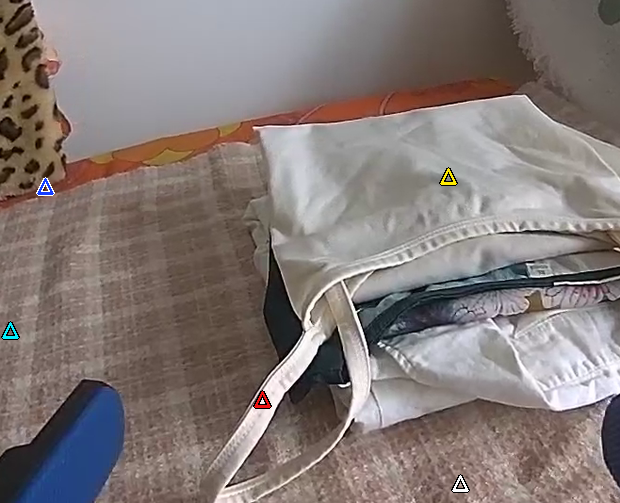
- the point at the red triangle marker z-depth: 0.23 metres.
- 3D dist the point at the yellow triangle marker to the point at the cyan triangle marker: 0.30 metres.
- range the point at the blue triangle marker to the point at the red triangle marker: 0.39 metres.
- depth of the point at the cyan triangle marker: 0.35 metres.
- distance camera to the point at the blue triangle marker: 0.51 metres.
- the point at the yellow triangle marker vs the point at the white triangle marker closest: The point at the white triangle marker.
